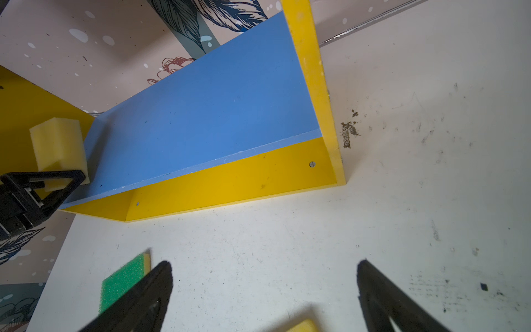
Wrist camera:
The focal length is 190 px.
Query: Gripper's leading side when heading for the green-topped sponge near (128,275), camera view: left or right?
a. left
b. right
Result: a.
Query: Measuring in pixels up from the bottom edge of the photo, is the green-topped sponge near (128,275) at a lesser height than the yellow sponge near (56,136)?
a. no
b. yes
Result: b.
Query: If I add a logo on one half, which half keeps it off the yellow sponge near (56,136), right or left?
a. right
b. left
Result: a.
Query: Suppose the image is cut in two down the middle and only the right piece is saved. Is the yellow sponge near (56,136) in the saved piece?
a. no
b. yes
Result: a.
